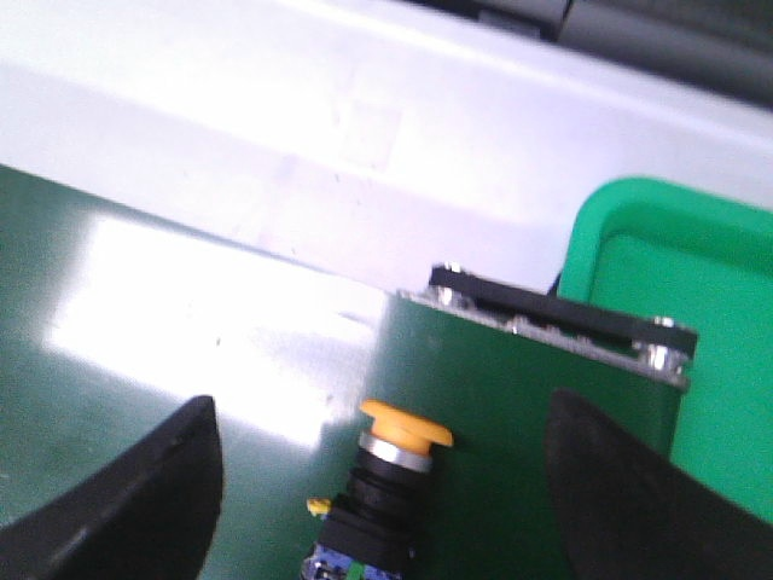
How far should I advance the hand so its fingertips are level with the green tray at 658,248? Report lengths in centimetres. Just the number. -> 22.5
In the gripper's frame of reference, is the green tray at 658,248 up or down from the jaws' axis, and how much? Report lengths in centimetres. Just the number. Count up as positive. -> -3.3
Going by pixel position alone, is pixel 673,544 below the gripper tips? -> yes
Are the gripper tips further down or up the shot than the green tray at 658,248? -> down
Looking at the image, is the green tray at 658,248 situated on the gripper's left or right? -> right
